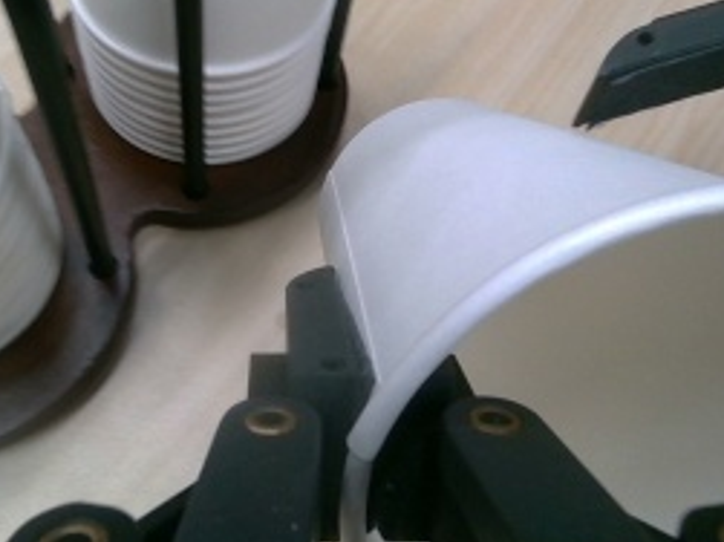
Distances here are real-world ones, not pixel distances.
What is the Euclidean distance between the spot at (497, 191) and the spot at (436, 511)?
4.2 centimetres
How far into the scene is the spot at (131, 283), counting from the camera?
18.3 centimetres
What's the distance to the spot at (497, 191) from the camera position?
8.6 centimetres
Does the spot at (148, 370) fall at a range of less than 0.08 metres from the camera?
nope
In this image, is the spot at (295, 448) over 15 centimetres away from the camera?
nope
